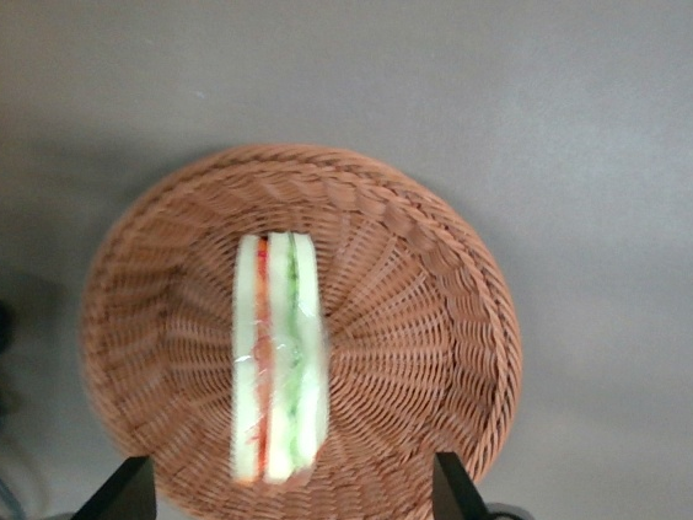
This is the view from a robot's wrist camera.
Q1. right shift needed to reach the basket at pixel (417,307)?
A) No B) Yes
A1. B

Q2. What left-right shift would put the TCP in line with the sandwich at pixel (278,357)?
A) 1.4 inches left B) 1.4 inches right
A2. A

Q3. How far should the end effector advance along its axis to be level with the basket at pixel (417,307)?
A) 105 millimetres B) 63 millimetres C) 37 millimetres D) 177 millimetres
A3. D

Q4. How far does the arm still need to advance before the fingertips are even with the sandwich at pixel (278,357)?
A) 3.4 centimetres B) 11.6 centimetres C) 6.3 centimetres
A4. B

